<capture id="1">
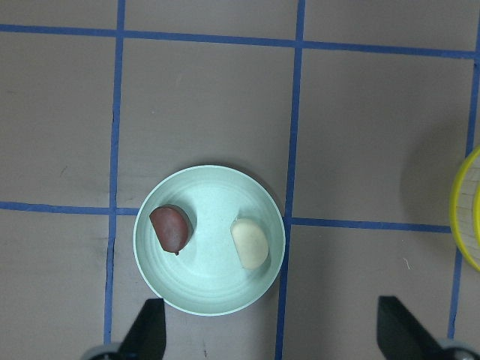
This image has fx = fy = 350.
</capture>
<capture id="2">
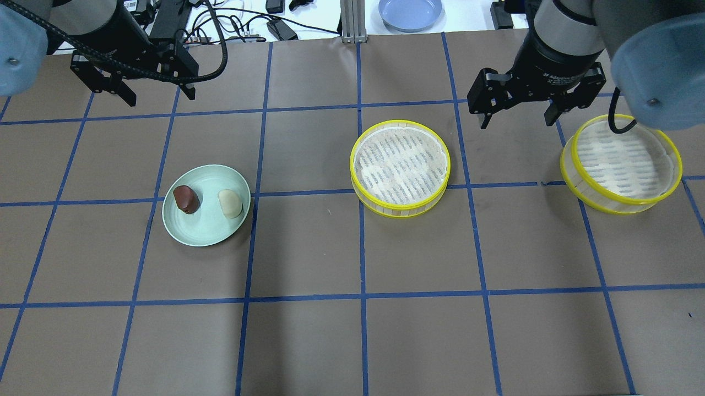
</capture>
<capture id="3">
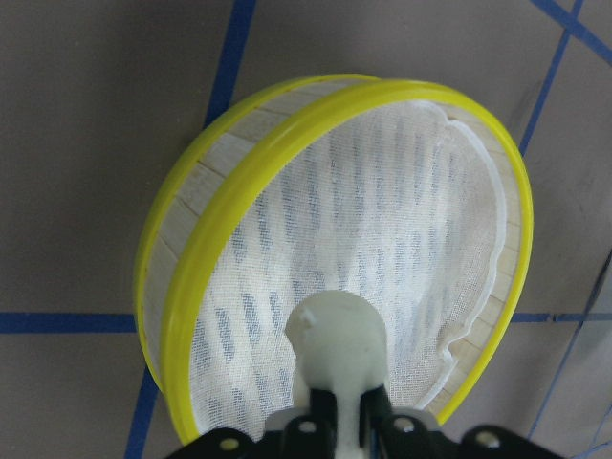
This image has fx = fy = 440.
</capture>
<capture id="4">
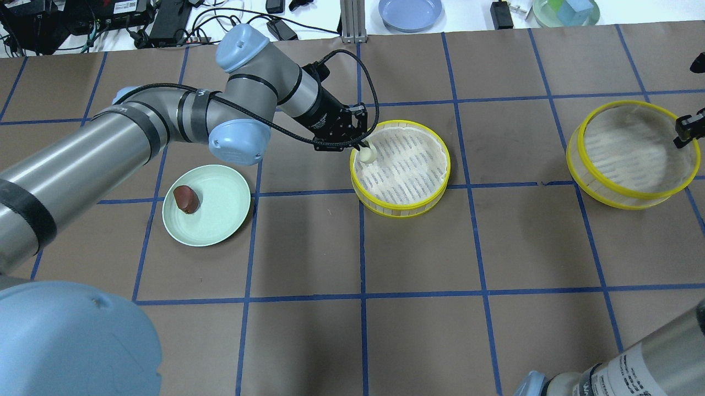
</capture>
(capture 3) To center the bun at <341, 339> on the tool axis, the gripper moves 0.1 cm left and 2.3 cm up.
